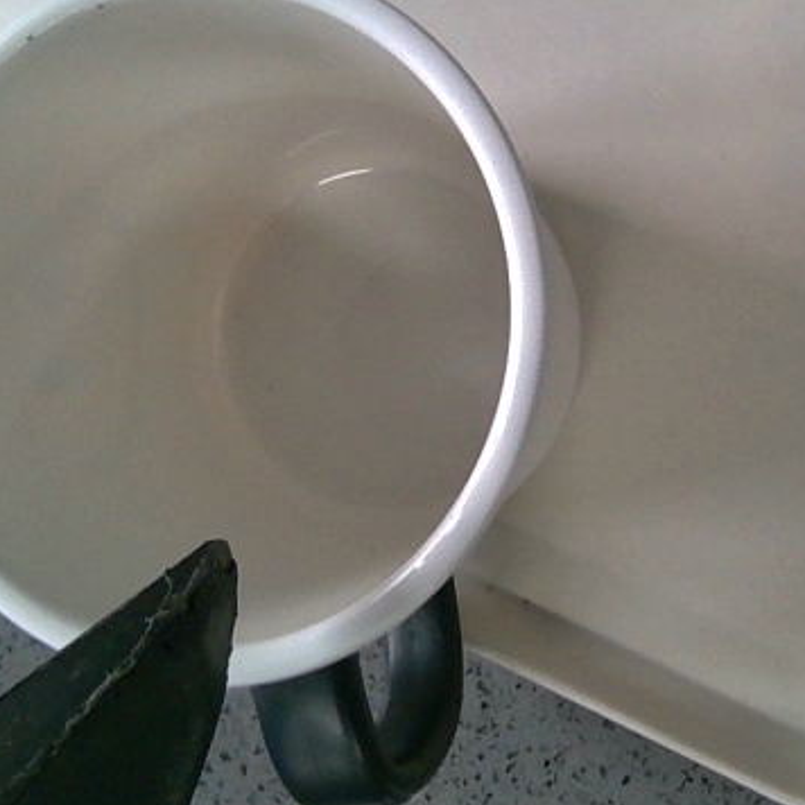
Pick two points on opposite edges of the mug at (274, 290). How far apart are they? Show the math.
True span: about 9.0 cm
Edge pixels: (54, 645), (431, 38)
Span in pixels = sqrt((431 - 54)^2 + (645 - 38)^2) = 715 px
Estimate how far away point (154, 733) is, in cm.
8.0
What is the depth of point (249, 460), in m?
0.195
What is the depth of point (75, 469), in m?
0.141
